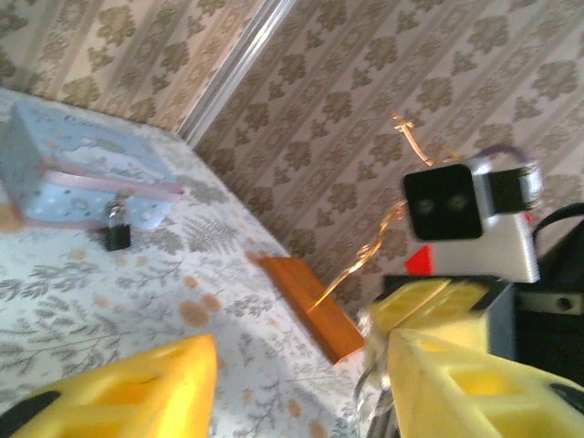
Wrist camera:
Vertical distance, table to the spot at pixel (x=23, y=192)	2.7 centimeters
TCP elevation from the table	23.4 centimeters
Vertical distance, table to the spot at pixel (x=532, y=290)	28.2 centimeters
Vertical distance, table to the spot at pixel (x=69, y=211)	2.6 centimeters
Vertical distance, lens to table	28.6 centimeters
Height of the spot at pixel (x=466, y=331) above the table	25.8 centimeters
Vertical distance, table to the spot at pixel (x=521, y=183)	31.7 centimeters
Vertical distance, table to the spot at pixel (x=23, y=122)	7.4 centimeters
